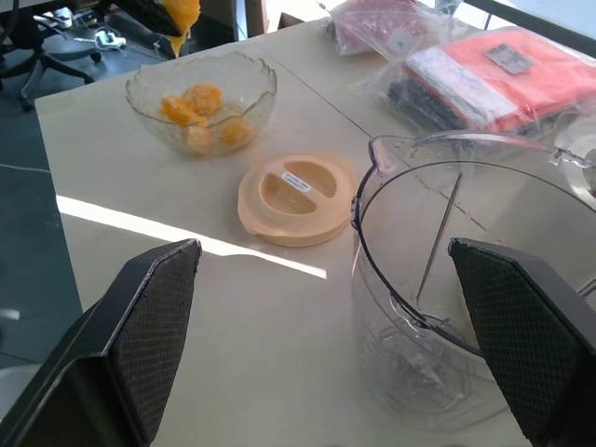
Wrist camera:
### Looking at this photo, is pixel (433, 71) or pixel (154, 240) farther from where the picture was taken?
pixel (433, 71)

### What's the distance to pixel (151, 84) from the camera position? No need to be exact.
483 mm

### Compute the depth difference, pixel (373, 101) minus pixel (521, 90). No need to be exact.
81 mm

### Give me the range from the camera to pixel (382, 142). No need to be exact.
191 mm

